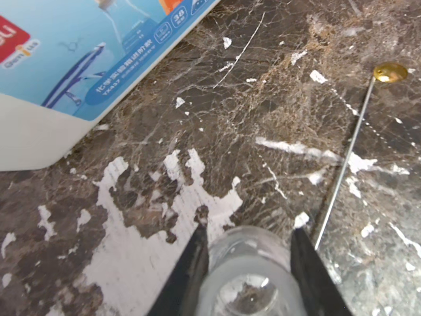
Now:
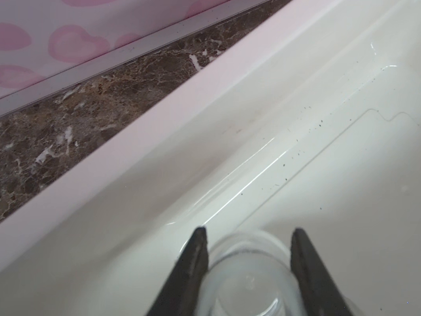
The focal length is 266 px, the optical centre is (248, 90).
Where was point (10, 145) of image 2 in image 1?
out of view
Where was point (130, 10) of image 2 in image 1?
out of view
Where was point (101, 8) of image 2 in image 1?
out of view
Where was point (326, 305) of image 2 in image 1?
on the gripper
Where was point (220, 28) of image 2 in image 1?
out of view
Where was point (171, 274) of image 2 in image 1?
on the gripper
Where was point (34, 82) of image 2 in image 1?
out of view
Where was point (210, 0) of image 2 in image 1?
out of view
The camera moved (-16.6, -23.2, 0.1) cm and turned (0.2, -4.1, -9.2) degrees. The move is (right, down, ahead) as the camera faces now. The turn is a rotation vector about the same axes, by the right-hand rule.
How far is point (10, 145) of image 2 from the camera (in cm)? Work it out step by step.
Same point in image 1: out of view, so can't triangulate
Depth ~ 27.6 cm
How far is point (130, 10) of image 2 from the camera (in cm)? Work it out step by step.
Same point in image 1: out of view, so can't triangulate
Depth ~ 28.6 cm
